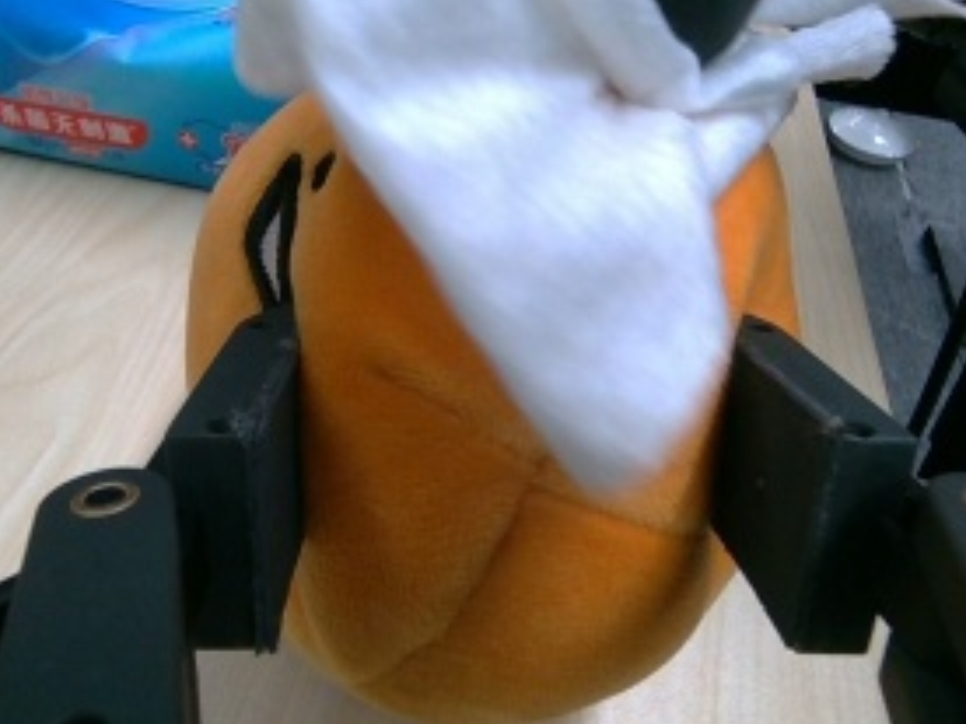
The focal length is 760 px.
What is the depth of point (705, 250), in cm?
8.8
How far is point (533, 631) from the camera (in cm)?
8.2
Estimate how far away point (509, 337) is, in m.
0.07
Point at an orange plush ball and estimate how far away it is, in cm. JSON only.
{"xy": [498, 596], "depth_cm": 8.2}
